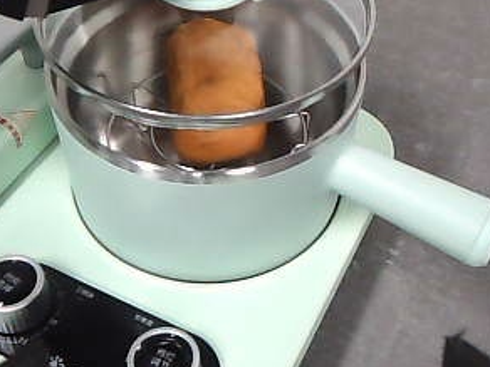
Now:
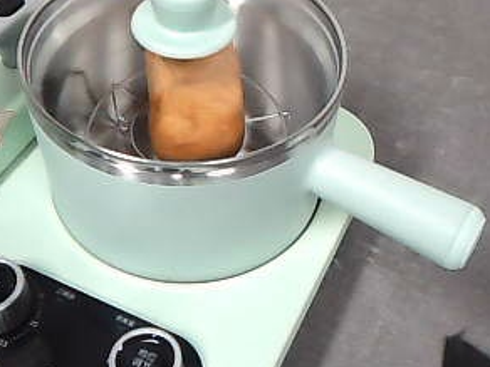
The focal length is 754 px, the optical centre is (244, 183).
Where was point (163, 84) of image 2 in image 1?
[185, 84]
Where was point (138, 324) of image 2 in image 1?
[156, 323]
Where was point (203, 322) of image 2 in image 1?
[221, 322]
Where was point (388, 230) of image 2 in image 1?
[411, 228]
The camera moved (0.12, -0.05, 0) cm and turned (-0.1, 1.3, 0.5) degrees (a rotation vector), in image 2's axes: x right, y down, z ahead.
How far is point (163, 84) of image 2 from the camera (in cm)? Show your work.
Same point in image 1: (185, 84)
Lens distortion: small
Without the rotation = (185, 84) rotated by (0.1, -1.3, -0.5) degrees = (167, 83)
Disparity in x = 167 − 163 = 4 px, too small to triangulate
Depth by eye ≈ 36.0 cm
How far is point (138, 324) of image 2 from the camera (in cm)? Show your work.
Same point in image 1: (156, 323)
Lens distortion: small
Without the rotation = (156, 323) rotated by (0.1, -1.3, -0.5) degrees = (140, 323)
Disparity in x = 140 − 138 = 2 px, too small to triangulate
Depth by eye ≈ 36.9 cm
